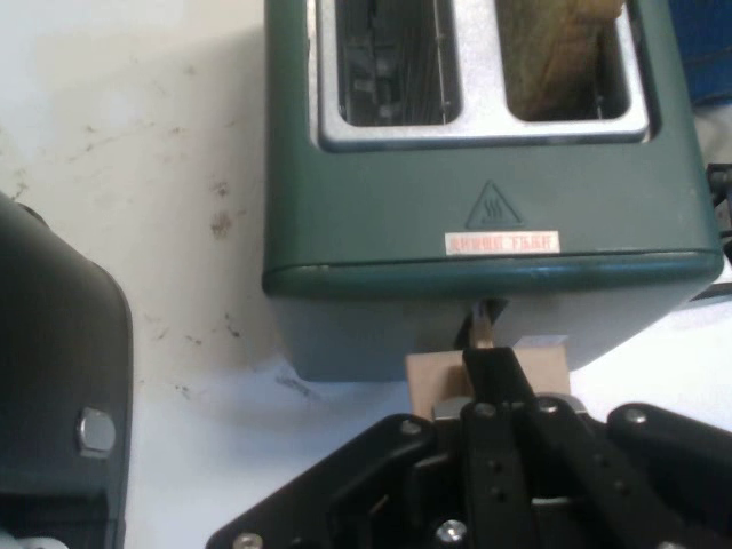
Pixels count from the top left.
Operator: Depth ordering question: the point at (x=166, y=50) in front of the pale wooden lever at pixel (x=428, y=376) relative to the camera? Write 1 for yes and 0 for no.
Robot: 0
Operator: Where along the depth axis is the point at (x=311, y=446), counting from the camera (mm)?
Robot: 322 mm
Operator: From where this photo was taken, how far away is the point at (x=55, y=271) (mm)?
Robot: 261 mm
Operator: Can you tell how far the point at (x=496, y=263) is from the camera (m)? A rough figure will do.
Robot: 0.18 m
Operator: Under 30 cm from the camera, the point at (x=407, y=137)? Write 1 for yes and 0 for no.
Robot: 1
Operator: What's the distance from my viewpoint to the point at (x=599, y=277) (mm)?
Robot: 188 mm
